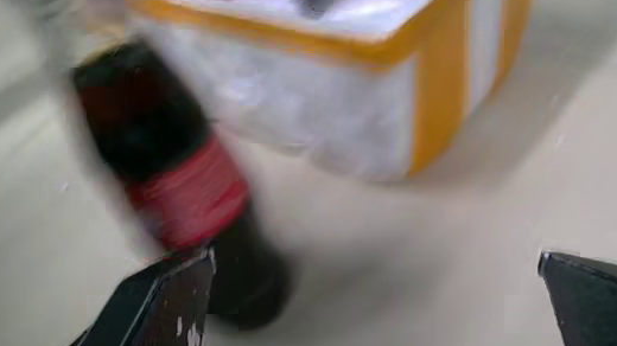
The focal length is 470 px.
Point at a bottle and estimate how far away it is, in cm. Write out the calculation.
Pixel: (184, 185)
Edge pixels: (106, 164), (199, 103)
Size in the image = √((199 - 106)² + (164 - 103)²) = 111 px
Actual size ≈ 3.9 cm
Distance from the camera = focal length · actual size / size in the image = 470 · 3.9 / 111 = 16.5 cm
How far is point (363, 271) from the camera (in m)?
0.245
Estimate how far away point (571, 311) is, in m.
0.090
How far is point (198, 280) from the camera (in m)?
0.091
